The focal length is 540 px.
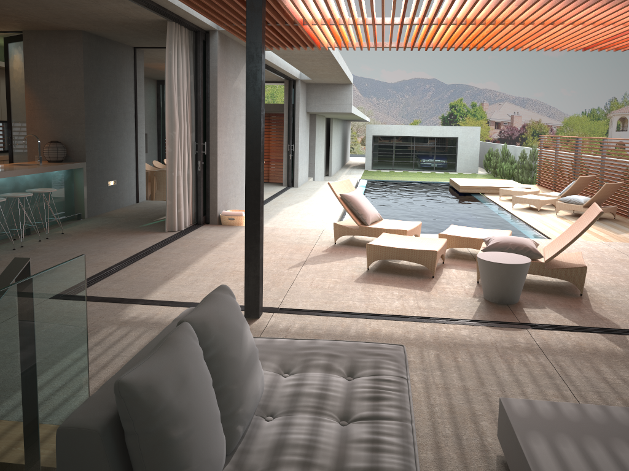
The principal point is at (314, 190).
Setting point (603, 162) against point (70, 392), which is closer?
point (70, 392)

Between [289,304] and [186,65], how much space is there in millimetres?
4626

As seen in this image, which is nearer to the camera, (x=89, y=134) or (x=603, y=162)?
(x=89, y=134)

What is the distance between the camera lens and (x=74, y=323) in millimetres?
2213

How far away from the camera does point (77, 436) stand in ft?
4.59

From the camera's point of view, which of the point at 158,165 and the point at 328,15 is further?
the point at 158,165

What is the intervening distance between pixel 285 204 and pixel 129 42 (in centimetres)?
518

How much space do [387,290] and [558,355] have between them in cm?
179

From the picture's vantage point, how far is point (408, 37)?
727 centimetres

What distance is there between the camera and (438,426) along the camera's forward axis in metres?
2.81

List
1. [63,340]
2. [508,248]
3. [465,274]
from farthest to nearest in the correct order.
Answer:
[465,274]
[508,248]
[63,340]

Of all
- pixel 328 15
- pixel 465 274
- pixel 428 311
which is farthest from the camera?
pixel 328 15

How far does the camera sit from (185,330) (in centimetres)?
176

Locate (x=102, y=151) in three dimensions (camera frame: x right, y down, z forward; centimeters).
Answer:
(-357, -66, 915)

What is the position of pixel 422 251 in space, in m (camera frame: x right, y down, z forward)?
(1.13, 0.65, 5.71)

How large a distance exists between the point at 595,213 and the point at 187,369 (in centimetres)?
485

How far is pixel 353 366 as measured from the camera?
8.50 ft

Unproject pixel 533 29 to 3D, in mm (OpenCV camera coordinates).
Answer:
(2631, -1936, 6521)

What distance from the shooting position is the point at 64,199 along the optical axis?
8.39 metres

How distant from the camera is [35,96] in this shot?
8.62m

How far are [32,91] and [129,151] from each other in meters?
2.00

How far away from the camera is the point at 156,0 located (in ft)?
20.6

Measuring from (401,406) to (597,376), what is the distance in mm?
1910
